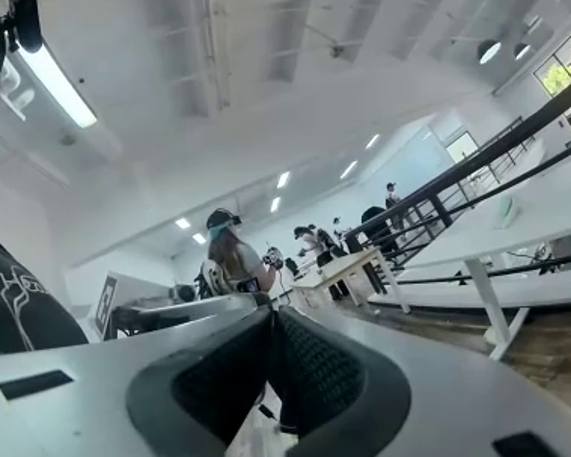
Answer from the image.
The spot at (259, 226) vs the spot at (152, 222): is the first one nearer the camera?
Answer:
nope
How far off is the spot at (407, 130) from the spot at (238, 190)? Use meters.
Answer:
5.30 m
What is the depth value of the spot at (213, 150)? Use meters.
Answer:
3.04 m
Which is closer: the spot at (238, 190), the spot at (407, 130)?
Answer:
the spot at (238, 190)
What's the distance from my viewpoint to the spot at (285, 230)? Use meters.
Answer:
6.32 m
